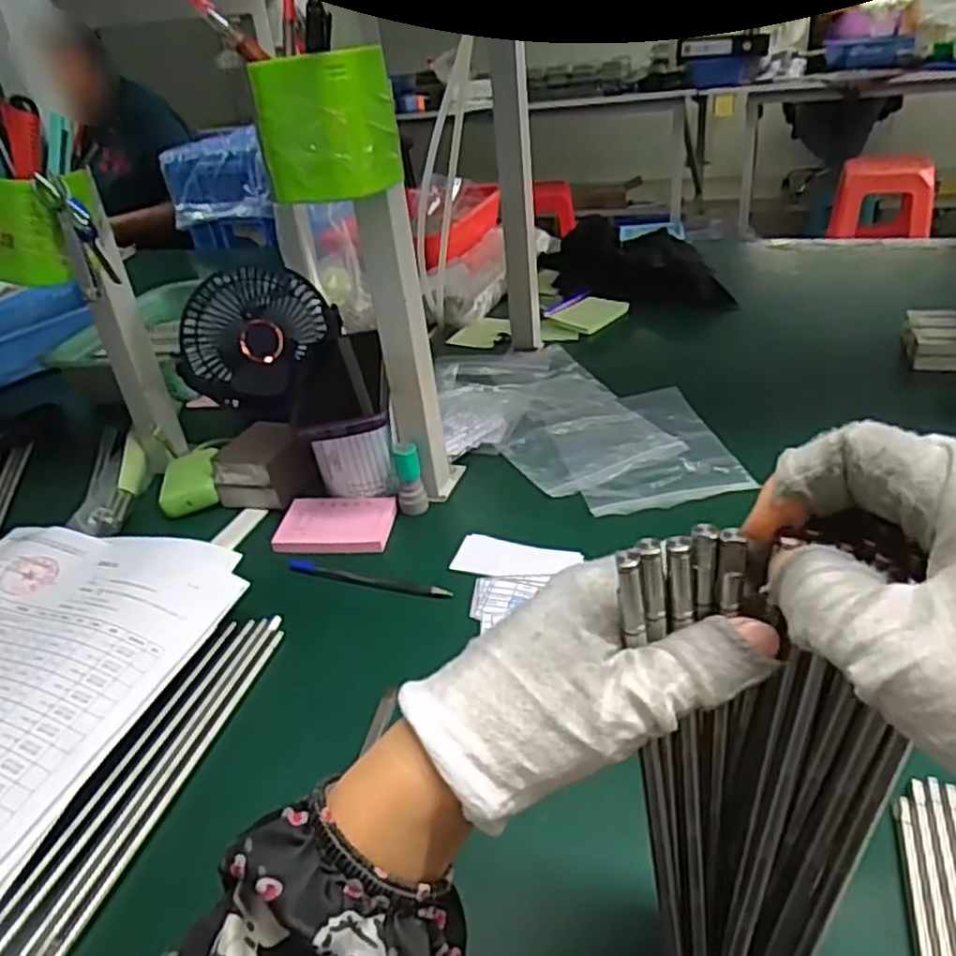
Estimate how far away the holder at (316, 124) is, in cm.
48.7
